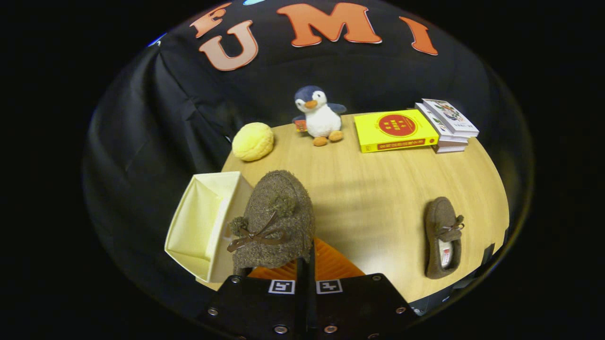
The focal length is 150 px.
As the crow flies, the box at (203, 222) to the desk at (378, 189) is 500 millimetres.
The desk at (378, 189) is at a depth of 375 millimetres.
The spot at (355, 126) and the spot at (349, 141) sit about 98 millimetres from each other.
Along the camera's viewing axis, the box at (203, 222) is 359 millimetres out.
